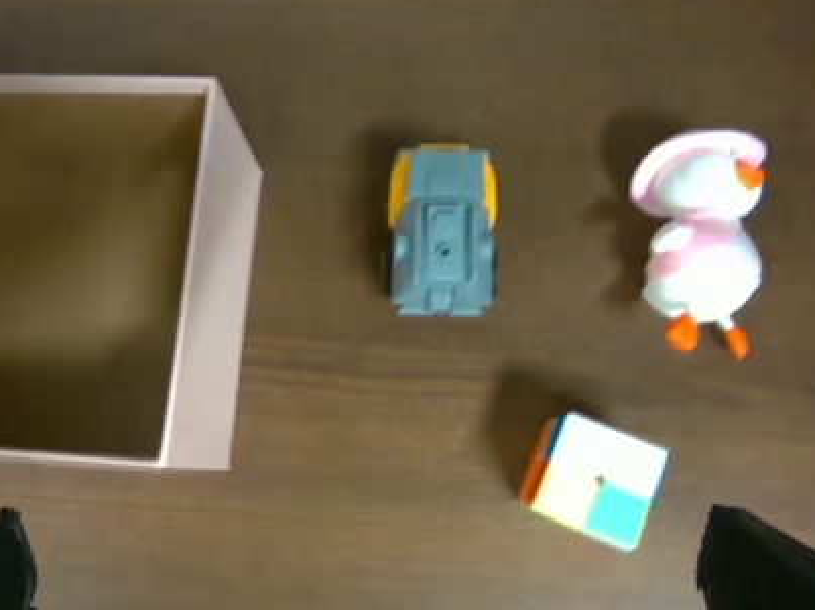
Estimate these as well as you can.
how much further forward from the jaw tips to the colourful cube located at (596, 480)
I need it in cm. A rough figure will do. Reply in plain English.
Answer:
Still 18 cm.
left or right of the gripper, the colourful cube located at (596, 480)? Reply in plain English.
Answer:
From what I can see, right.
